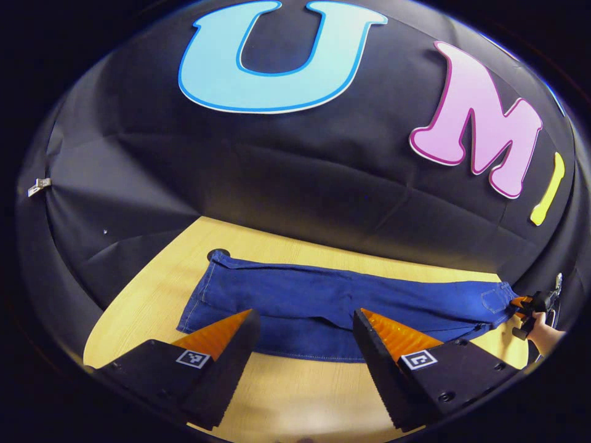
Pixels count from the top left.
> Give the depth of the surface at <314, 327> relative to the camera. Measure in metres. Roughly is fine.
0.29 m
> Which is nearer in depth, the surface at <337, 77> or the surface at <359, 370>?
the surface at <337, 77>
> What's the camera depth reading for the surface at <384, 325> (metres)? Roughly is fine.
0.11 m
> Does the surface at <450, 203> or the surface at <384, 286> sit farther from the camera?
the surface at <384, 286>
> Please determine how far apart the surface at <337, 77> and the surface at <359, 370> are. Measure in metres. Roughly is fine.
0.49 m
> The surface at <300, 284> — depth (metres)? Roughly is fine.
0.37 m
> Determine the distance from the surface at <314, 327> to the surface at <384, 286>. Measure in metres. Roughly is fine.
0.20 m
